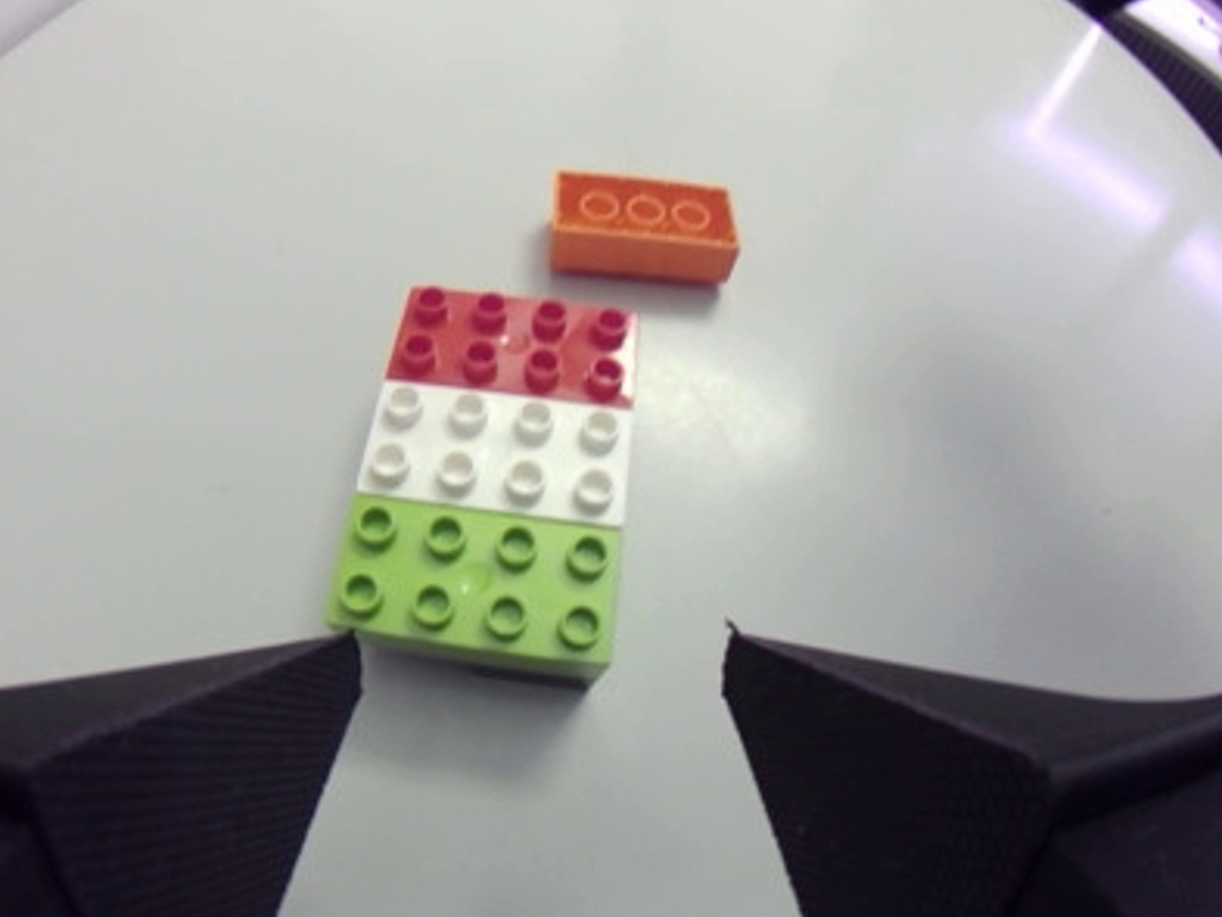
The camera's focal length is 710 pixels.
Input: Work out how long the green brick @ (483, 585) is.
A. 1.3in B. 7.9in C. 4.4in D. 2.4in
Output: D.
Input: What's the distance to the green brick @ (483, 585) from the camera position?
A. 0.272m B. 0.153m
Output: B.
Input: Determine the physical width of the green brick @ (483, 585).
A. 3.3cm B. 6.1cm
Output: A.
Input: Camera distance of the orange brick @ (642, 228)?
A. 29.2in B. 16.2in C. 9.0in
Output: C.
